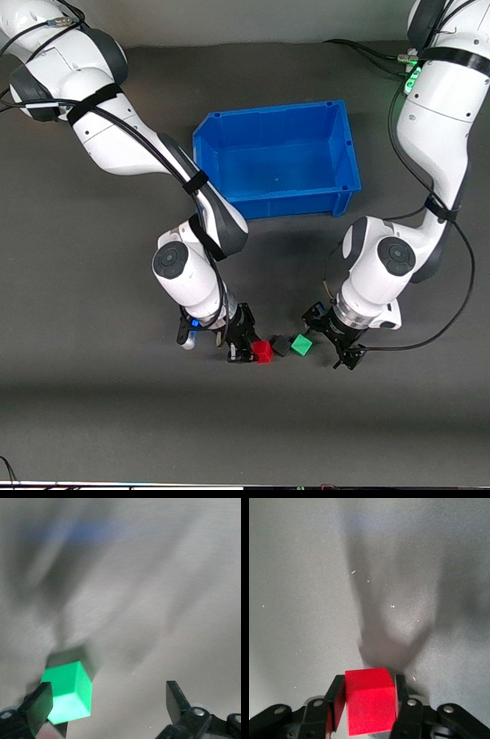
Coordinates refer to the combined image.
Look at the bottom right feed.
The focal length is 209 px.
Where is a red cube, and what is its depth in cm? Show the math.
Pixel: (369, 701)
Edges: (369, 669), (373, 733)
Apparent span = √((373 - 369)² + (733 - 669)²) = 64 px
Physical span ≈ 4.4 cm
Depth = focal length × physical span / apparent span = 209 × 4.4 / 64 = 14.4 cm
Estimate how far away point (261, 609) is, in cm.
20.1
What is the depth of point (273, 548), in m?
0.16
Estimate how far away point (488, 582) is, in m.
0.12
